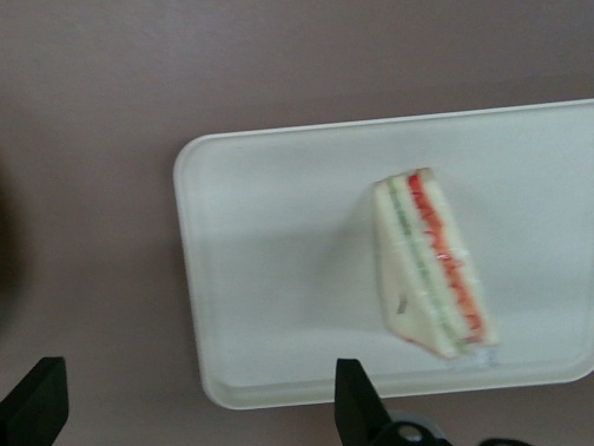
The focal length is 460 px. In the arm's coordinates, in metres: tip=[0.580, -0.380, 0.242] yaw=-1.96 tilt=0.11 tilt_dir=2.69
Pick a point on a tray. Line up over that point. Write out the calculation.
Tray: pixel (271, 260)
Going straight down, the gripper lands at: (224, 204)
Gap right in the picture ≈ 0.041 m
Gap up in the picture ≈ -0.051 m
Picture right, in the arm's axes = (cos(yaw), sin(yaw)) = (cos(-1.96), sin(-1.96)) = (-0.379, -0.925)
Picture up, in the arm's axes = (-sin(yaw), cos(yaw)) = (0.925, -0.379)
Move = gap right · picture right + gap up · picture up = 0.041 · (-0.379, -0.925) + (-0.051) · (0.925, -0.379) = (-0.063, -0.019) m
New position = tip + move = (0.580, -0.380) + (-0.063, -0.019) = (0.517, -0.399) m
Length of the move = √((-0.063)² + (-0.019)²) = 0.066 m
Lined up before the move (within 0.02 m)? 0.066 ≥ 0.02, so no
